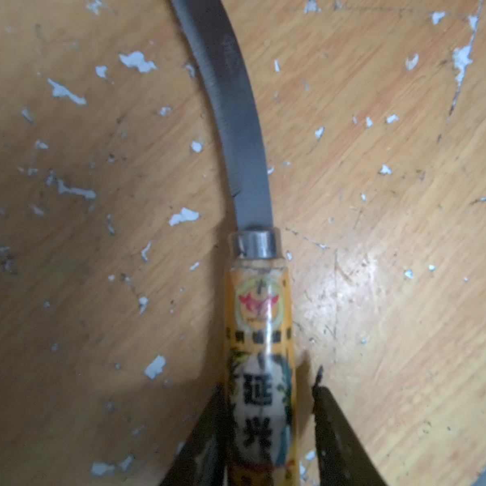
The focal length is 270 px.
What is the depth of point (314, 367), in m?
0.099
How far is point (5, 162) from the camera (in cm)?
8.5
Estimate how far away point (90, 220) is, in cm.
8.9
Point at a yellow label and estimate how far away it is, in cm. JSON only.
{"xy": [258, 314], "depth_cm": 7.6}
